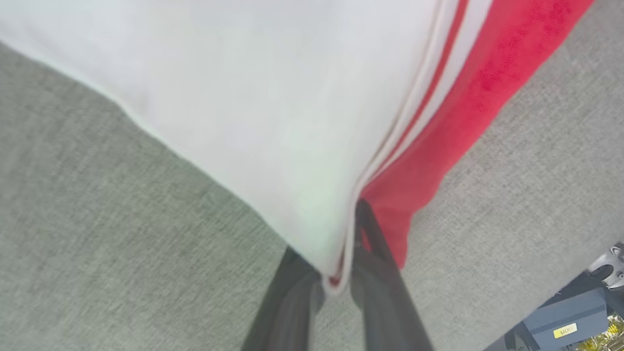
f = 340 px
### Say the depth of the spot at pixel (282, 55).
3.9 inches.

### How far away does the spot at pixel (144, 59) sit from the point where this was shot?
4.0 inches.

### Give the range difference of the spot at pixel (601, 315) relative to the spot at pixel (166, 264).
11.8 inches.

